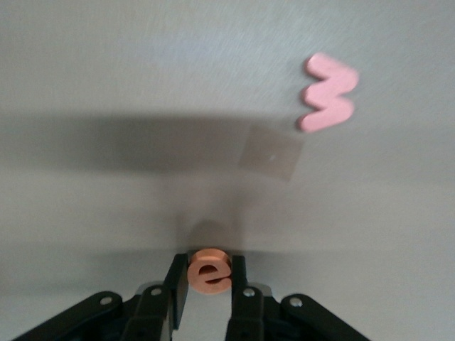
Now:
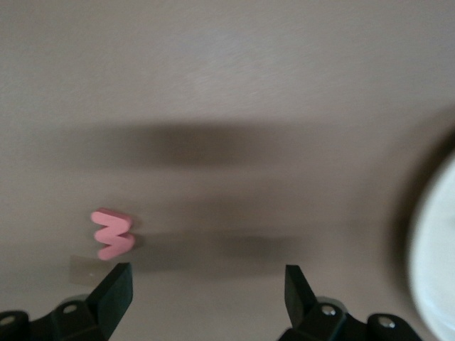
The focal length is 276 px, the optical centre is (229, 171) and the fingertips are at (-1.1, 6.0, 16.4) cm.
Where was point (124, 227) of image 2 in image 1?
[349, 84]
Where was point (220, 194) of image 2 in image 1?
out of view
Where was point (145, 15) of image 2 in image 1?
out of view
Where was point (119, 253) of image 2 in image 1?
[332, 121]
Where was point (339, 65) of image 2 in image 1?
out of view
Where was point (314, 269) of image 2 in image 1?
out of view
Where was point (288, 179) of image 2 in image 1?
out of view
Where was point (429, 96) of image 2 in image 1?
out of view
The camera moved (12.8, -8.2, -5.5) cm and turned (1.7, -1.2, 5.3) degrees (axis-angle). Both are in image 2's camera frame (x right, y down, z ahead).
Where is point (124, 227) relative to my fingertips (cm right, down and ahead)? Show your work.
Match in image 1: (349, 84)
Lens distortion: small
Corrected for the turn = (349, 84) rotated by (-1.7, 1.2, -5.3) degrees = (347, 81)
Parallax in x = 347 - 124 = 223 px
Pixels from centre = 347 - 229 = 118 px
Depth = (focal length * move right - pixels from centre * move ahead) / parallax = (276 * 12.8 - 118 * (-5.5)) / 223 = (3532.8 - (-649)) / 223 = 4181.8 / 223 = 18.8 cm
Right of the camera = (x - centre x) * depth / focal length = (124 - 229) * 18.8 / 276 = -7.2 cm
Down from the camera = (y - centre y) * depth / focal length = (227 - 171) * 18.8 / 276 = 3.8 cm
Offset = (right, down, depth) - fingertips = (-7.2, 3.8, 18.8) - (-1.1, 6.0, 16.4) = (-6.1, -2.2, 2.4) cm
Between the fingers? no
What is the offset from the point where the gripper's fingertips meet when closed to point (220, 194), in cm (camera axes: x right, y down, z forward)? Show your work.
Match in image 1: out of view, so can't triangulate
Estimated depth ≈ 19.0 cm
Right of the camera = (x - centre x) * depth / focal length = (220 - 229) * 19.0 / 276 = -0.6 cm
Down from the camera = (y - centre y) * depth / focal length = (194 - 171) * 19.0 / 276 = 1.6 cm
Offset = (right, down, depth) - fingertips = (-0.6, 1.6, 19.0) - (-1.1, 6.0, 16.4) = (0.5, -4.4, 2.6) cm
Between the fingers? no
